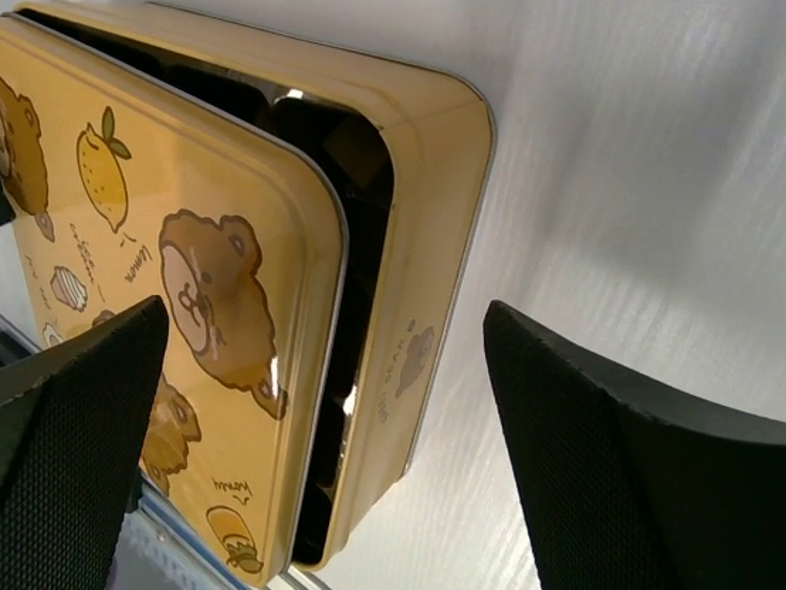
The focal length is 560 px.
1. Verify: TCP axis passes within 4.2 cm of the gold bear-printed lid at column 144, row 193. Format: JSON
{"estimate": false}
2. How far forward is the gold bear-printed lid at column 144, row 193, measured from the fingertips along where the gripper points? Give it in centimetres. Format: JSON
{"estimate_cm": 3.5}
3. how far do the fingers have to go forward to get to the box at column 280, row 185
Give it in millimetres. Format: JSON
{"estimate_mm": 11}
